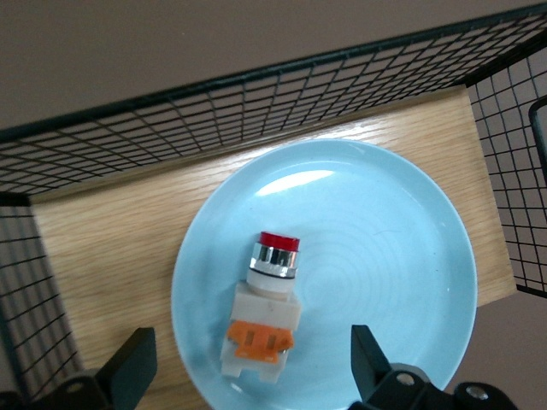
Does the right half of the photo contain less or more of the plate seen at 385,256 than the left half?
more
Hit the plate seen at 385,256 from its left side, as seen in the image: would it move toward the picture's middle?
no
